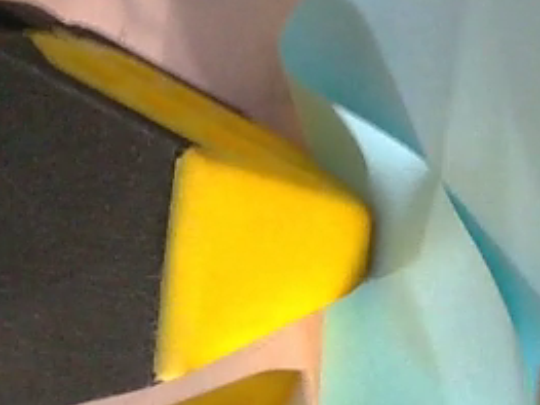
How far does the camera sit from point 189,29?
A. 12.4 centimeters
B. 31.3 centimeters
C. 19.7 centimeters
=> C
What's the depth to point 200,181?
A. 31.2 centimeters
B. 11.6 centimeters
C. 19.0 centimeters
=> B
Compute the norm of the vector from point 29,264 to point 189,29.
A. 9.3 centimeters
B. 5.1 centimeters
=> A
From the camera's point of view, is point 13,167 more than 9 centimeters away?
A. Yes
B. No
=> A
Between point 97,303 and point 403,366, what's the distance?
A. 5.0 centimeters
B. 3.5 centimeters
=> A
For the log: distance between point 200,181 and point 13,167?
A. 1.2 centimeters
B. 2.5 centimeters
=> B
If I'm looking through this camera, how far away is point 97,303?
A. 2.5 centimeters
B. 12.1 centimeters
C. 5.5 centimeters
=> B
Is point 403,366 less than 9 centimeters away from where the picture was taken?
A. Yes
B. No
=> B
